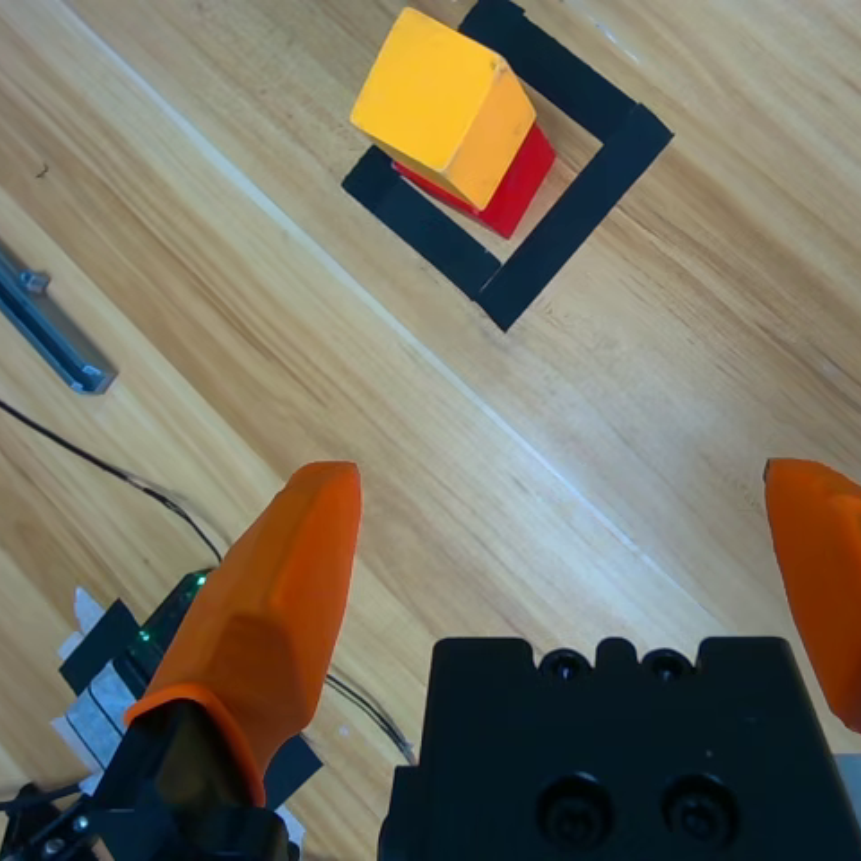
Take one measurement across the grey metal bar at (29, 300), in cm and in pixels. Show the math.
Real size ≈ 2.6 cm
Edges: (9, 319), (49, 283)
Size in pixels = √((49 − 9)² + (319 − 283)²) = 54 px
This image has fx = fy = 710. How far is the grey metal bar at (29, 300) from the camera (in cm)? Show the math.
Distance from the camera = focal length × real size / size in pixels = 710 × 2.6 / 54 = 34.2 cm
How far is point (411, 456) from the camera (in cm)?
30.6
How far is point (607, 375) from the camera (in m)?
0.284
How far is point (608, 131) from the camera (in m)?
0.280
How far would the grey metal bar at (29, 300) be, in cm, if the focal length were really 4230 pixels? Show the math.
Distance from the camera = focal length × real size / size in pixels = 4230 × 2.6 / 54 = 203.7 cm
